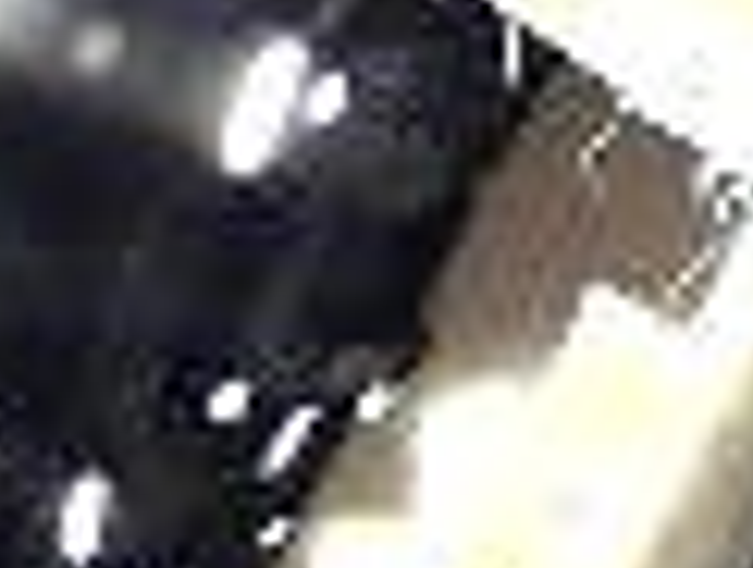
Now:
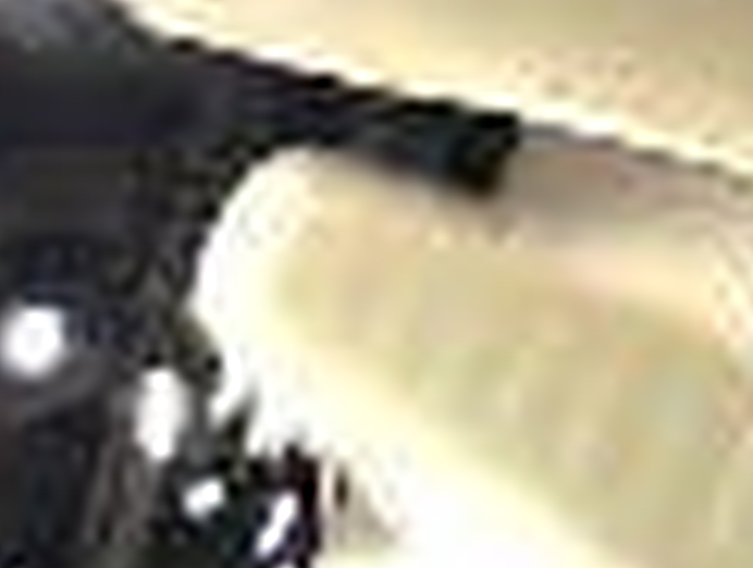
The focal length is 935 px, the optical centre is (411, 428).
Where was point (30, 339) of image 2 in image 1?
out of view
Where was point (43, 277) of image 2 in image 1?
out of view
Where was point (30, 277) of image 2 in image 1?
out of view
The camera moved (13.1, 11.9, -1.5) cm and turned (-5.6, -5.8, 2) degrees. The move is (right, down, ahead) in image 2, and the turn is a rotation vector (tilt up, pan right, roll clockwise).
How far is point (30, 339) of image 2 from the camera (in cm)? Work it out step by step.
Match in image 1: out of view, so can't triangulate
Depth: about 444.7 cm
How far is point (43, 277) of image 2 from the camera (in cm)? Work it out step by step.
Match in image 1: out of view, so can't triangulate
Depth: about 444.6 cm
